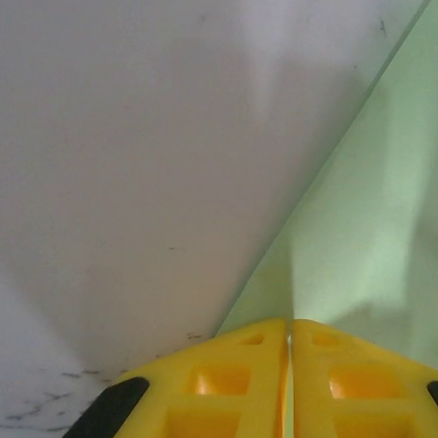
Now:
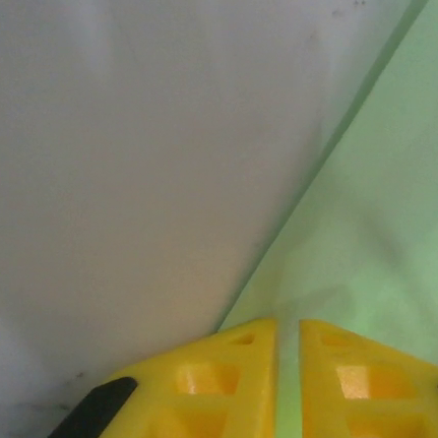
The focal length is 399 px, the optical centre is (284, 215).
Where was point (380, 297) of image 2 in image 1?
[364, 305]
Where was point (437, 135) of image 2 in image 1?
[409, 117]
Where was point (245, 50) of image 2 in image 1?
[117, 38]
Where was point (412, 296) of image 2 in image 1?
[412, 304]
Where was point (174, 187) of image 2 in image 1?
[53, 189]
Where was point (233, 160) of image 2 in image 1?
[124, 156]
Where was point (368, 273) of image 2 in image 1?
[340, 278]
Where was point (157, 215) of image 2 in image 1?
[36, 219]
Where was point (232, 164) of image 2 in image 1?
[123, 161]
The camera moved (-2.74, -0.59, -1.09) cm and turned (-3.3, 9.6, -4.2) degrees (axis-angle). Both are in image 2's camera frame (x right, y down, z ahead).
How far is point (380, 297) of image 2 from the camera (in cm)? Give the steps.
Same point in image 1: (364, 305)
Lens distortion: small
Without the rotation = (364, 305) rotated by (3.3, -9.6, 4.2) degrees = (290, 283)
Shift in x = 290 - 380 = -90 px
Pixels from centre = 290 - 284 = 6 px
Depth = (focal length * move right - pixels from centre * move ahead) / shift = (399 * (-2.74) - 6 * (-1.09)) / (-90) = (-1093.26 - (-6.54)) / (-90) = -1086.72 / (-90) = 12.1 cm
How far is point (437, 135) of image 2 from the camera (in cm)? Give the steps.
Same point in image 1: (409, 117)
Lens distortion: small
Without the rotation = (409, 117) rotated by (3.3, -9.6, 4.2) degrees = (347, 103)
Shift in x = 347 - 437 = -90 px
Pixels from centre = 347 - 284 = 63 px
Depth = (focal length * move right - pixels from centre * move ahead) / shift = (399 * (-2.74) - 63 * (-1.09)) / (-90) = (-1093.26 - (-68.67)) / (-90) = -1024.59 / (-90) = 11.4 cm
